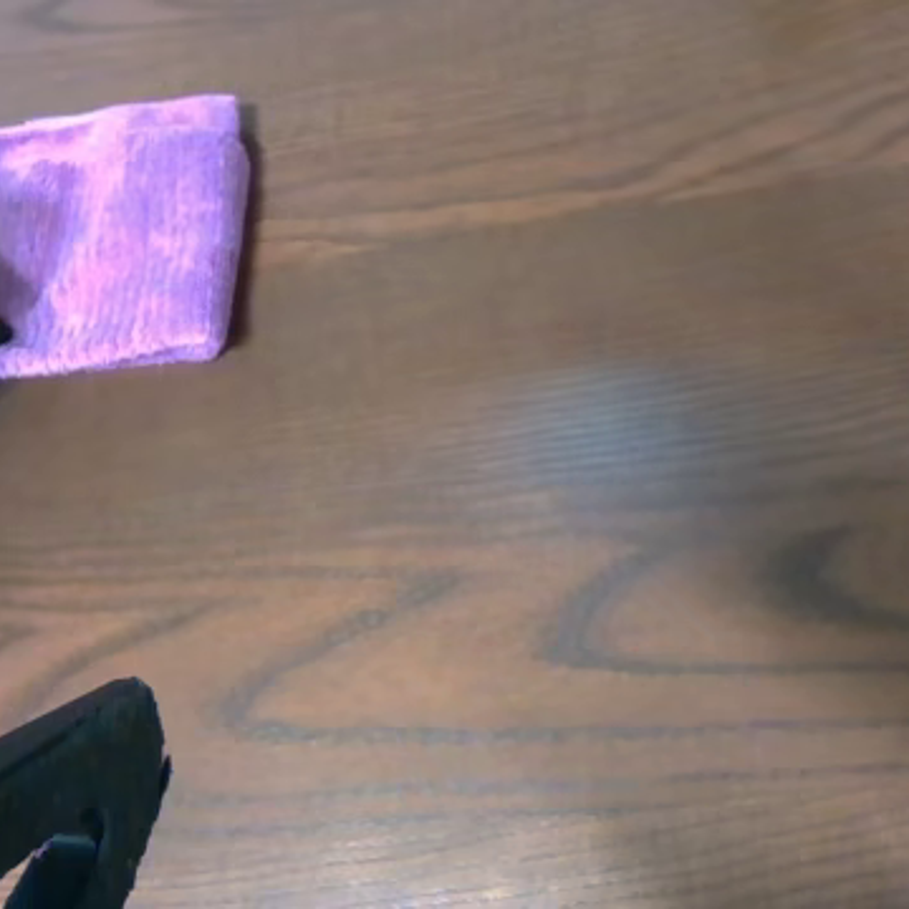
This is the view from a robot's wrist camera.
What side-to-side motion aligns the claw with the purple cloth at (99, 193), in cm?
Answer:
left by 23.6
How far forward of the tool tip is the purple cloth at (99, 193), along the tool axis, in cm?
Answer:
36.4
